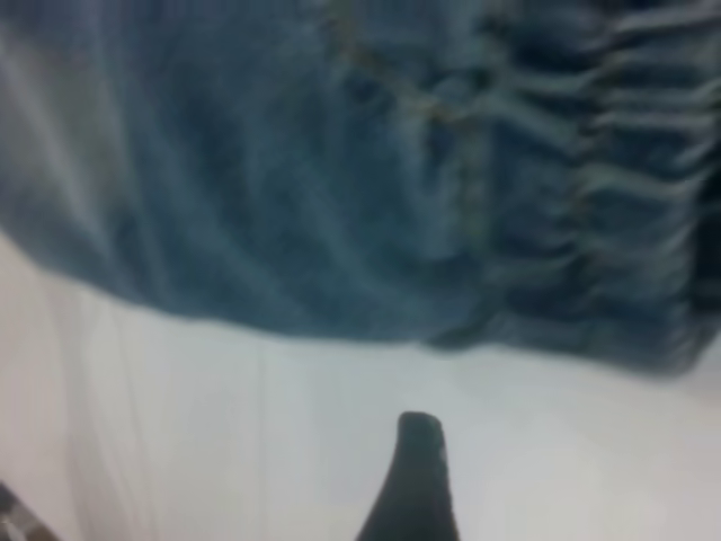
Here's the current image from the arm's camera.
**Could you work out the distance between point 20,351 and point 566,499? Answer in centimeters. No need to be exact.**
48

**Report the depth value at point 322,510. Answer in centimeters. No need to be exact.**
28

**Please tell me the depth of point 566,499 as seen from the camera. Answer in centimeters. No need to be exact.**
19

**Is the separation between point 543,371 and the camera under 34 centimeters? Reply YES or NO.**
YES.

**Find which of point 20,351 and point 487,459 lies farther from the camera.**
point 20,351

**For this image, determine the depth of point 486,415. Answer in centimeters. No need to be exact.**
20

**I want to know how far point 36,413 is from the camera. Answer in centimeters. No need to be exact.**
57

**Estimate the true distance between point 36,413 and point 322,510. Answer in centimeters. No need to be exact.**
38

